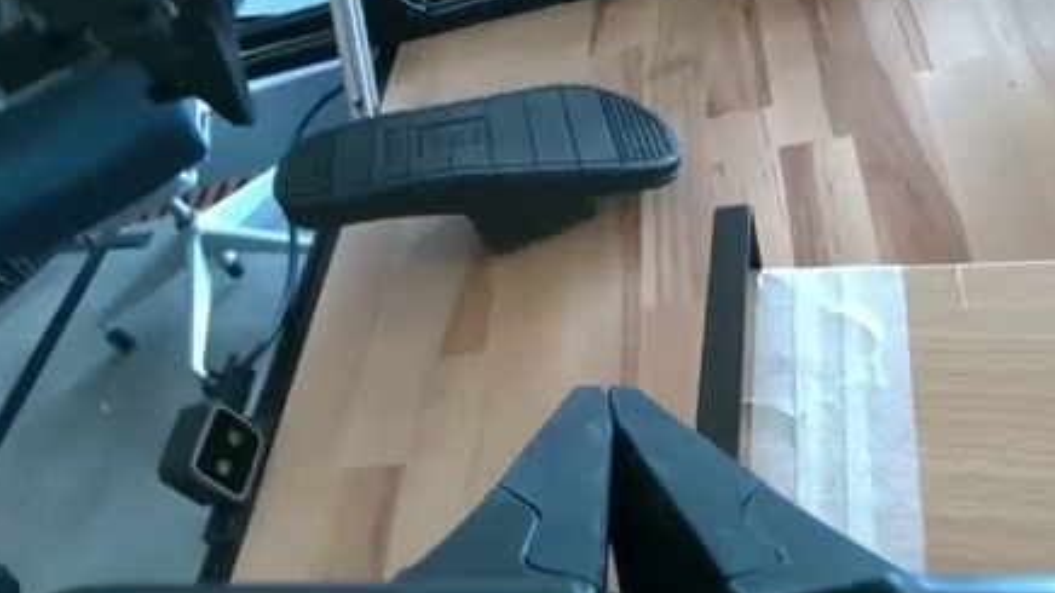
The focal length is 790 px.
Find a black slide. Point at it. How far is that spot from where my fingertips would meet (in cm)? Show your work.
Where the fingertips would meet: pixel (614, 417), depth ≈ 10.9 cm
Black slide: pixel (509, 160), depth ≈ 47.1 cm
Forward = object depth − fingertip depth = 47.1 − 10.9 = 36.2 cm
Right of the fingertips ≈ -2.8 cm
Down from the fingertips ≈ -9.2 cm
Total distance = √(forward² + right² + down²) = √(36.2² + (-2.8)² + (-9.2)²) = 37.5 cm
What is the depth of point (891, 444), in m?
0.214
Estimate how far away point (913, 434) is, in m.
0.213
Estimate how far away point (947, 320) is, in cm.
23.0
